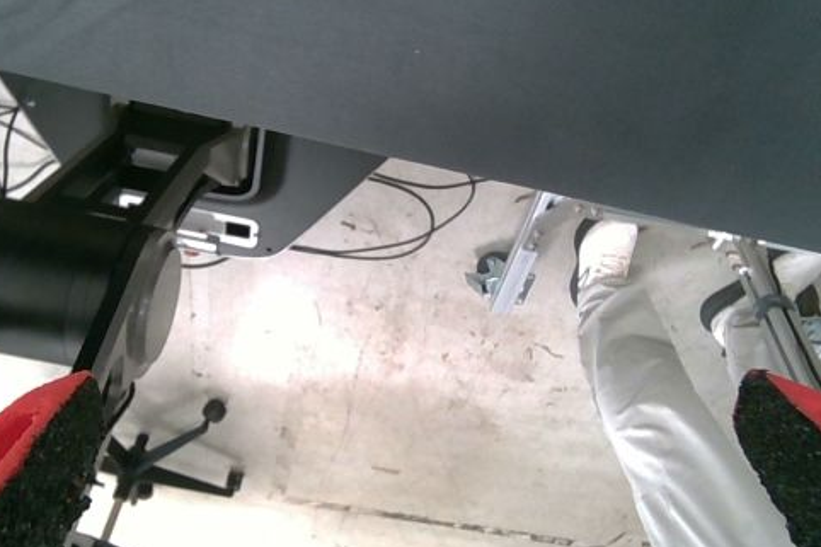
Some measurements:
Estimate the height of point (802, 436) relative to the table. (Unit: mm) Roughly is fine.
122 millimetres
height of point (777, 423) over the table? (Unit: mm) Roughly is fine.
118 millimetres
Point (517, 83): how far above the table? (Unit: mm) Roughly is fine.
0 millimetres
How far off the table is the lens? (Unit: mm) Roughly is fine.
171 millimetres
